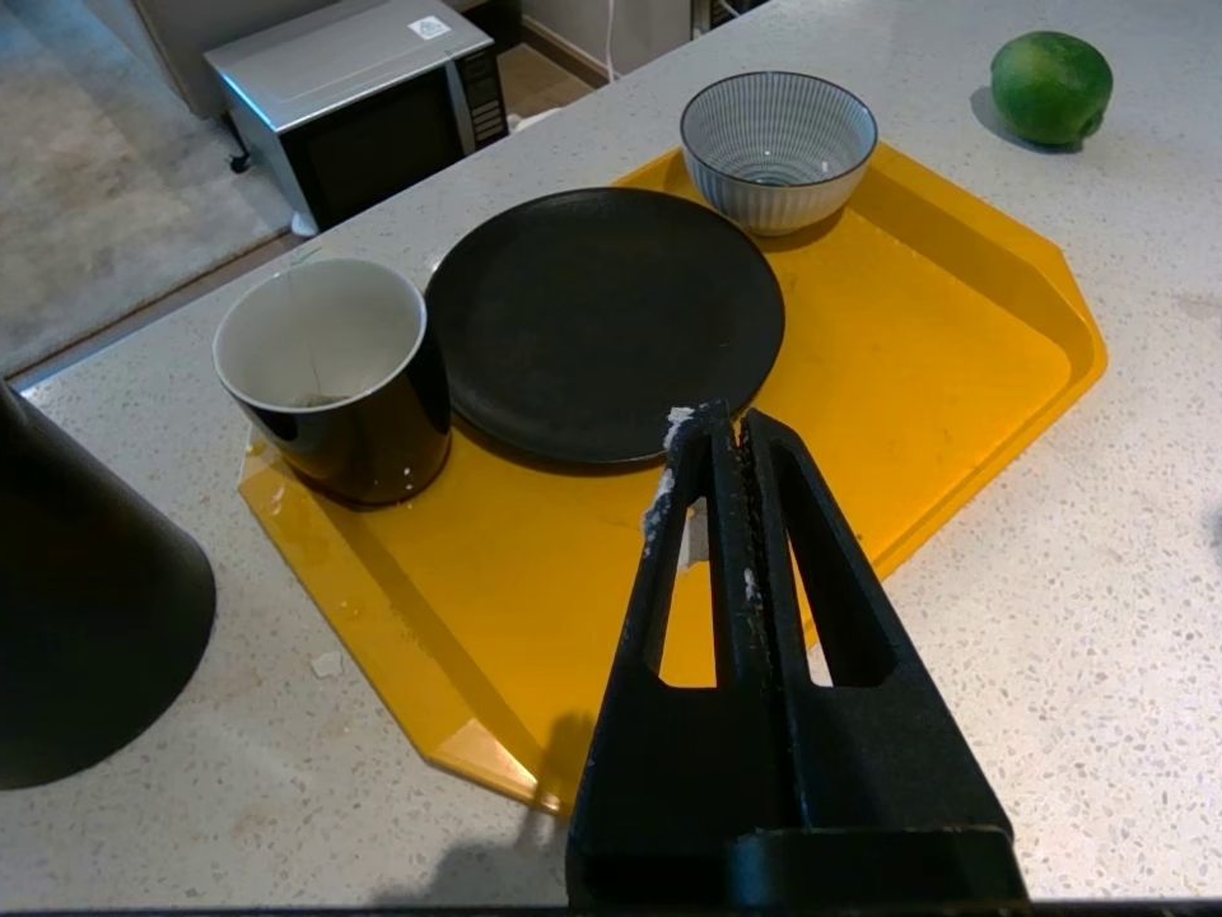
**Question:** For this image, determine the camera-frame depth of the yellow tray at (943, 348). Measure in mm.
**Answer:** Measured from the camera, the yellow tray at (943, 348) is 475 millimeters away.

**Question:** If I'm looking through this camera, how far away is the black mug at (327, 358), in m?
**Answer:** The camera is separated from the black mug at (327, 358) by 0.405 meters.

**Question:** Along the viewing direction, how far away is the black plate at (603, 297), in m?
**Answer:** Along the camera's viewing axis, the black plate at (603, 297) is 0.482 meters out.

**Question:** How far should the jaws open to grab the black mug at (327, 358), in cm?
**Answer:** For the black mug at (327, 358), the width is 11.6 centimeters.

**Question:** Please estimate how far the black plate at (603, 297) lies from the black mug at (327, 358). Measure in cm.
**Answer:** Straight-line distance, the black plate at (603, 297) to the black mug at (327, 358): 15.9 centimeters.

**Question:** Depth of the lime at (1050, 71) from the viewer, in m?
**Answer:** The lime at (1050, 71) sits 0.538 meters from the camera.

